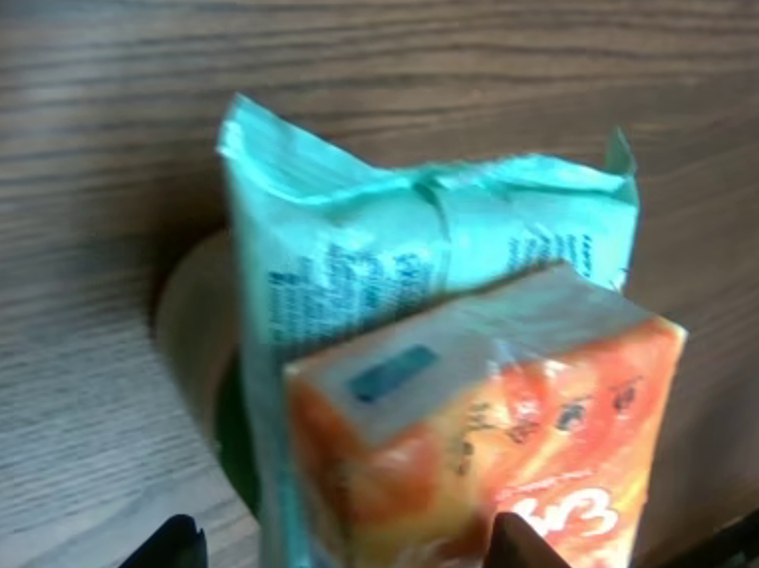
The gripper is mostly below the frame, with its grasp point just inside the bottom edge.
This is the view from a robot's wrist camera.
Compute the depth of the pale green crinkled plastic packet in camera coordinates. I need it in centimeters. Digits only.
9

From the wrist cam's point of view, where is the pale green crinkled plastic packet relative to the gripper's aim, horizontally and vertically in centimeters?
right 1, up 4

